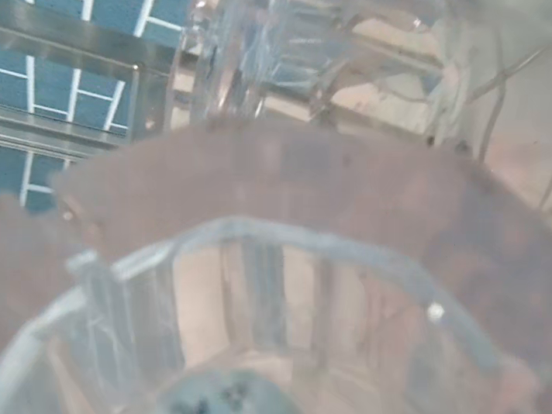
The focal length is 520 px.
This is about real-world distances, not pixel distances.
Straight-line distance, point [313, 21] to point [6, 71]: 19.2 in.
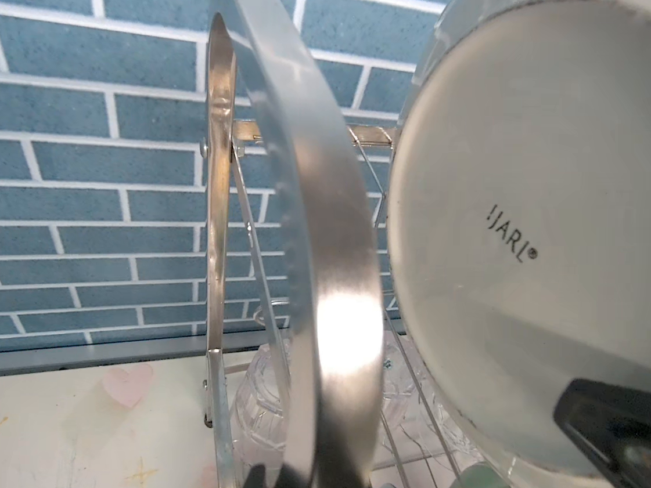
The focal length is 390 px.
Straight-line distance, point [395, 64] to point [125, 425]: 16.4 in.
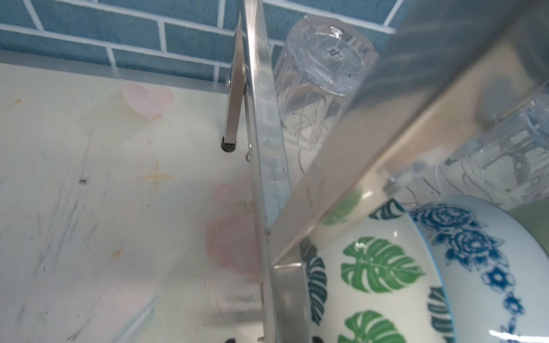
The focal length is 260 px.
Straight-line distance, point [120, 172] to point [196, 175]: 2.8 in.
